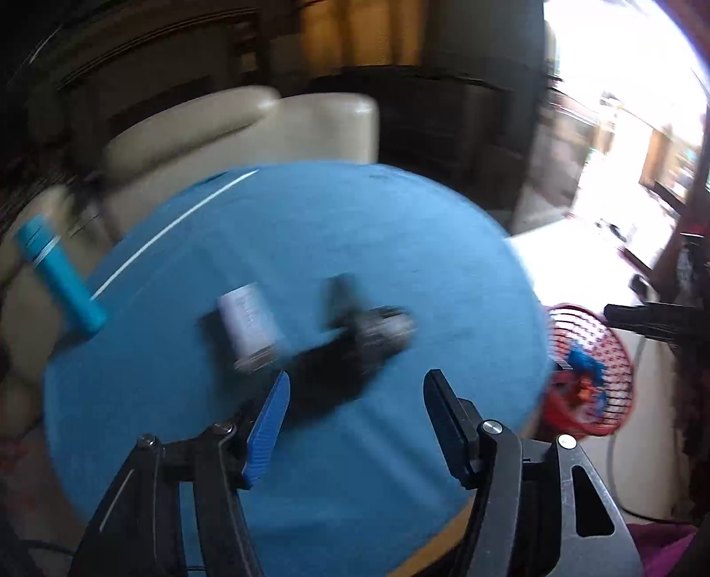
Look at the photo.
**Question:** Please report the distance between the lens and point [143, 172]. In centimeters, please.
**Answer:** 48.8 centimeters

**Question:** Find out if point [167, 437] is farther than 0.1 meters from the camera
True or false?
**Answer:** true

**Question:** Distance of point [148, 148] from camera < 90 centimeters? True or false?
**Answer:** true

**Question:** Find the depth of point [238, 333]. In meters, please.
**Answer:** 0.275 meters

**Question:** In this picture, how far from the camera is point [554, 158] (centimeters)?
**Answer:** 110.3 centimeters

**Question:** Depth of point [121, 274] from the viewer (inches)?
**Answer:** 15.4 inches

